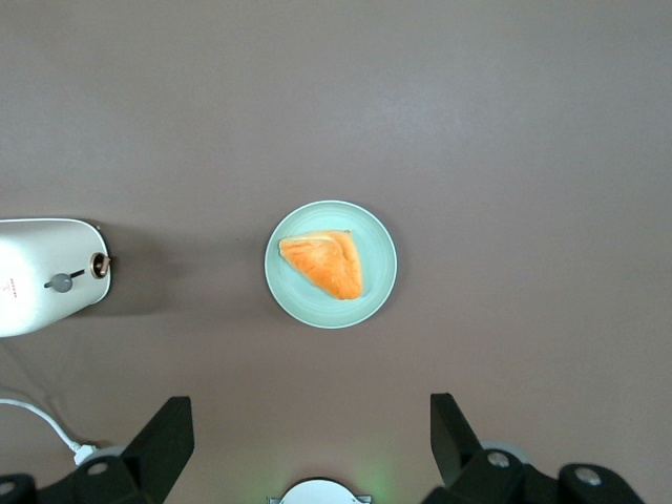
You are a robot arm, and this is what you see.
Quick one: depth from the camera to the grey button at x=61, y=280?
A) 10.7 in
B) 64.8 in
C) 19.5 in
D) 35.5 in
C
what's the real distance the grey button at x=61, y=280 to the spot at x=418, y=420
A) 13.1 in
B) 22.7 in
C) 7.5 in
B
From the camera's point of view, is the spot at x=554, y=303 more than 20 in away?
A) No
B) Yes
B
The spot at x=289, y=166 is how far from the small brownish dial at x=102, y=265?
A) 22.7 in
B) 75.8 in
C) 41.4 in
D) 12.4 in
D
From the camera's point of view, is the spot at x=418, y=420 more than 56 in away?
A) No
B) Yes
A
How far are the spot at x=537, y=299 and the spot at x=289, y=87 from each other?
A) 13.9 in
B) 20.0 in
B
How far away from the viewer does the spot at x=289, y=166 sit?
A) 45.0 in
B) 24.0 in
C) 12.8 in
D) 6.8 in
B
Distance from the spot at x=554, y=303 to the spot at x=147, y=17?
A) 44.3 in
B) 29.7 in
B
